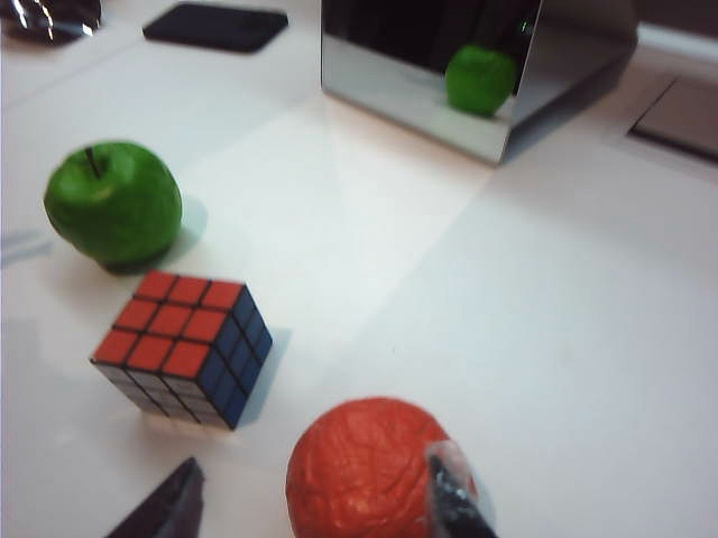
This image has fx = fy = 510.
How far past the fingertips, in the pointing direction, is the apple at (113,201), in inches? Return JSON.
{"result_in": 8.6}
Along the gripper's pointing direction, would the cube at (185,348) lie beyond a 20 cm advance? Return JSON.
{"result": false}
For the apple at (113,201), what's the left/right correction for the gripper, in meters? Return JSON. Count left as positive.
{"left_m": 0.147}
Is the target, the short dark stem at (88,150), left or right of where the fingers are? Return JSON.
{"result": "left"}
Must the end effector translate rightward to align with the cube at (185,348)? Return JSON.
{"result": false}
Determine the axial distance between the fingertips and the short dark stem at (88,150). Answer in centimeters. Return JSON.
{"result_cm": 24.6}
